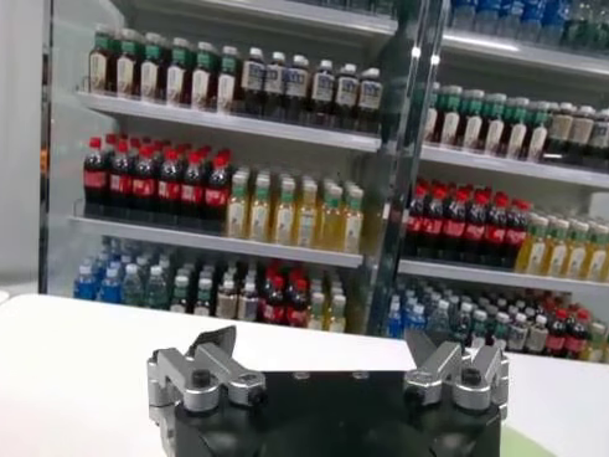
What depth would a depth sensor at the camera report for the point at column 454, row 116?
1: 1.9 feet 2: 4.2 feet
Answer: 2
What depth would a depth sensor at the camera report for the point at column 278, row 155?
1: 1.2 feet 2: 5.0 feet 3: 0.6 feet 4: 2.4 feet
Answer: 2
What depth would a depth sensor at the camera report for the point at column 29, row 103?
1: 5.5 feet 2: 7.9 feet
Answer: 1
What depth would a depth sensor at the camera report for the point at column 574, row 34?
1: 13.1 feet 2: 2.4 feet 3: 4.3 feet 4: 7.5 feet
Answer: 3
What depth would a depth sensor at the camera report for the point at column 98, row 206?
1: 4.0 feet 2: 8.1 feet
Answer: 1
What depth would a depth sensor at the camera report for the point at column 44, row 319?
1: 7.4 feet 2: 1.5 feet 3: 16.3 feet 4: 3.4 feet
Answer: 2
